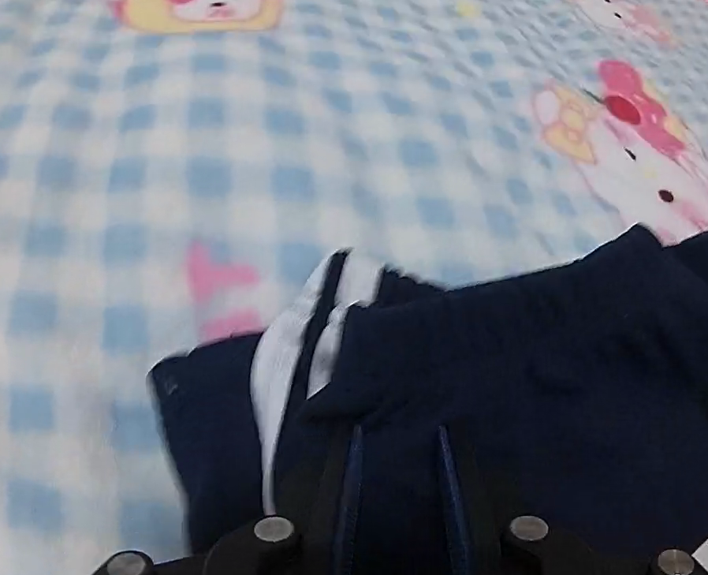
Tell me how far into the scene the surface at column 516, row 537 sits, measured from the camera.
a) 5.6 inches
b) 2.7 inches
=> b)
Which is further into the scene, the surface at column 343, row 456 or the surface at column 217, row 311?
a) the surface at column 217, row 311
b) the surface at column 343, row 456
=> a)
How far away does the surface at column 202, row 329 sit from the point where this was shot?
a) 7.8 inches
b) 5.2 inches
c) 11.6 inches
=> b)
the camera and the surface at column 502, row 57 less than 20 inches apart?
a) No
b) Yes
=> b)
Which is farther out, the surface at column 285, row 293 or the surface at column 65, row 544?
a) the surface at column 65, row 544
b) the surface at column 285, row 293
=> b)
In three-dimensional space, how far apart are the surface at column 202, row 329 and the surface at column 285, row 293?
a) 1.8 inches
b) 1.1 inches
=> b)
